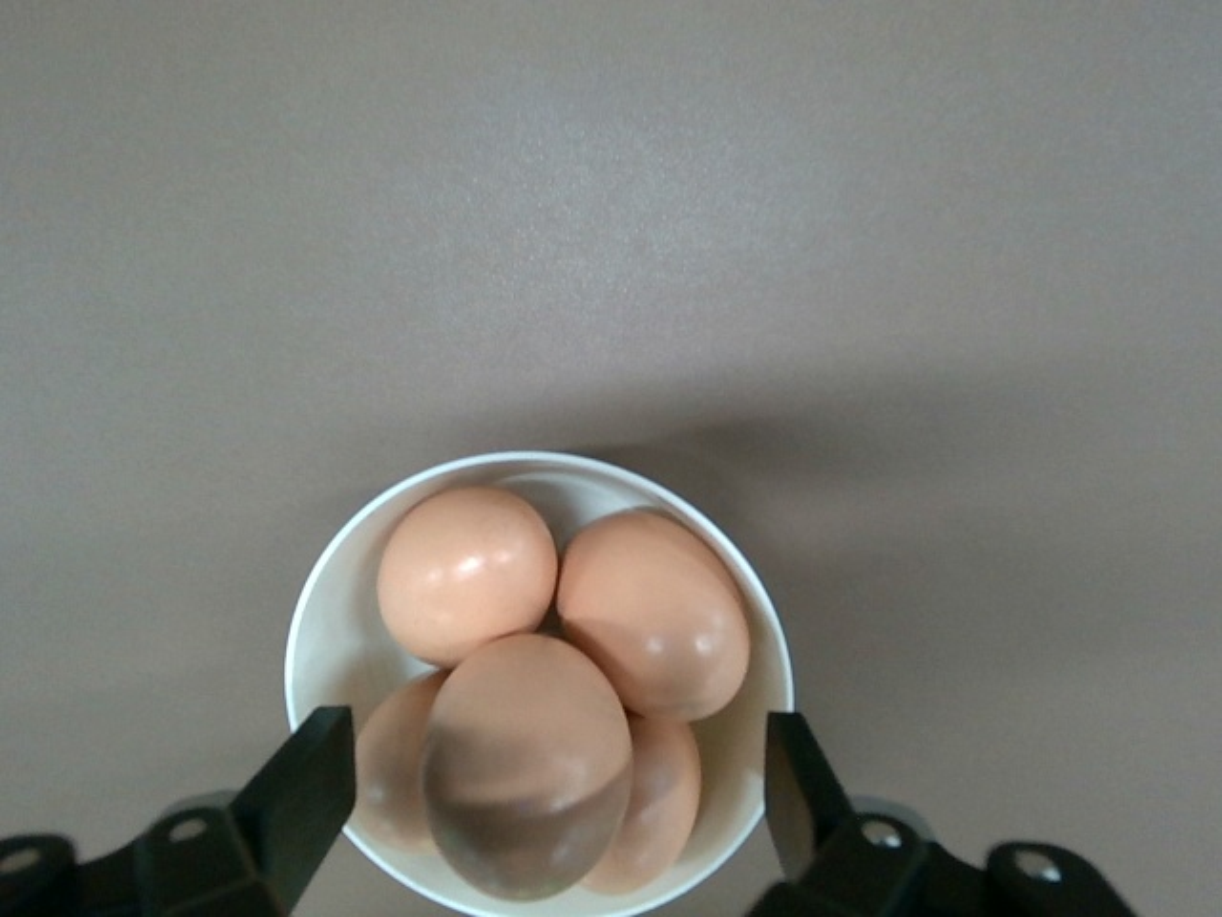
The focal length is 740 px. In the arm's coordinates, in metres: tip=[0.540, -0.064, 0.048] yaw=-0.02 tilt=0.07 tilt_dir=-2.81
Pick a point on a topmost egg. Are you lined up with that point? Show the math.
Topmost egg: at (526, 765)
Going straight down, the gripper lands at: (567, 730)
Gap right in the picture: about -0.005 m
Gap up in the picture: about 0.004 m
Picture right, in the arm's axes = (cos(yaw), sin(yaw)) = (cos(-0.02), sin(-0.02)) = (1.000, -0.020)
Picture up, in the arm's axes = (-sin(yaw), cos(yaw)) = (0.020, 1.000)
Move = gap right * picture right + gap up * picture up = -0.005 * (1.000, -0.020) + 0.004 * (0.020, 1.000) = (-0.005, 0.004) m
New position = tip + move = (0.540, -0.064) + (-0.005, 0.004) = (0.535, -0.060) m
Length of the move = sqrt((-0.005)^2 + 0.004^2) = 0.006 m
Lined up (within 0.02 m)? 0.006 < 0.02, so yes
